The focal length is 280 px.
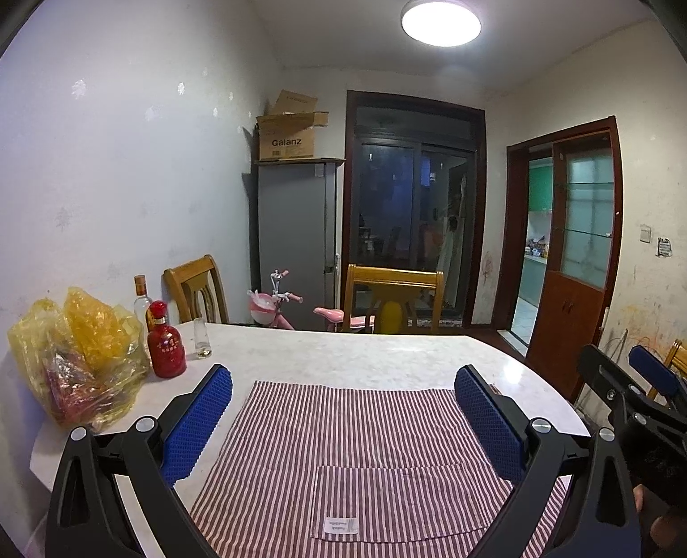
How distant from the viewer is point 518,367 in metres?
0.700

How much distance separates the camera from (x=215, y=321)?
4.289 feet

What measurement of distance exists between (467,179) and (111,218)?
3.116 m

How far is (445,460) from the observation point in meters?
0.392

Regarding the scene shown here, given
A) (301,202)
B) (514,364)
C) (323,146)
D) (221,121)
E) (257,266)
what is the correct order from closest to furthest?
(514,364), (221,121), (301,202), (257,266), (323,146)

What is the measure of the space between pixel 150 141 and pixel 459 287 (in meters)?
3.167

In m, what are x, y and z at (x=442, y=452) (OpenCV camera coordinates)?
(0.184, 0.318, 0.413)

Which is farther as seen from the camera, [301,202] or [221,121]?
[301,202]

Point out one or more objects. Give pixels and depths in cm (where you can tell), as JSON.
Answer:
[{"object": "small glass", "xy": [202, 339]}, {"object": "red bottle", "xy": [165, 342], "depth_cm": 57.2}, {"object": "red-and-white striped cloth", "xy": [343, 451], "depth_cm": 42.3}, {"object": "clear bottle", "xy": [142, 299]}, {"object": "grey fridge", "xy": [296, 236], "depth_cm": 199.6}, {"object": "white marble table", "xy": [343, 357], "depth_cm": 77.5}]

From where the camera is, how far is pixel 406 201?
279.3 cm

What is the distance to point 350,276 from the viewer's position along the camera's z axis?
113.9 cm

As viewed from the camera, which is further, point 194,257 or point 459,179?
point 459,179

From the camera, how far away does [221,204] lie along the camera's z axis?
1489 millimetres

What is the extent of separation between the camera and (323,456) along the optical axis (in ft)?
1.341

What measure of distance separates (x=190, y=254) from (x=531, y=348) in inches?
109.53

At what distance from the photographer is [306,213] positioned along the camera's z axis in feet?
6.413

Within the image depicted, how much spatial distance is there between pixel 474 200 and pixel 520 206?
0.573m

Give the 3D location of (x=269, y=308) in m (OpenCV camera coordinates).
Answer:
(-0.461, 0.182, 1.663)
